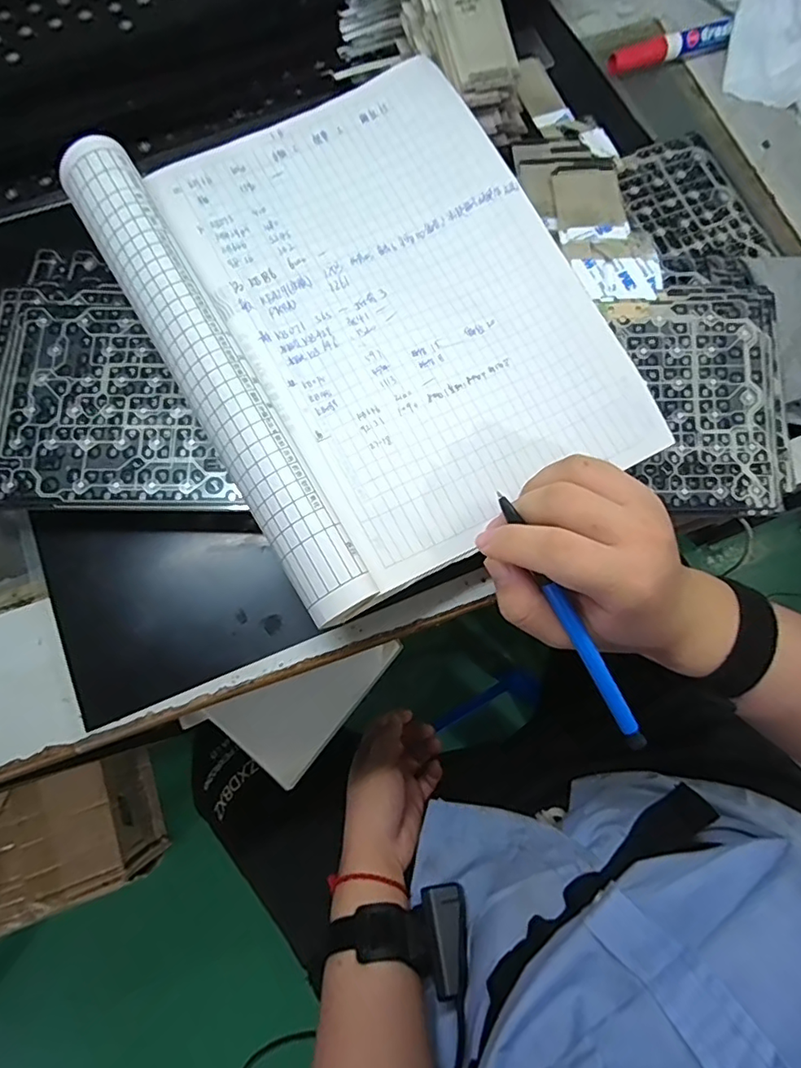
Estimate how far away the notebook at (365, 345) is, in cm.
30.2
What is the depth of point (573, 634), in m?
0.260
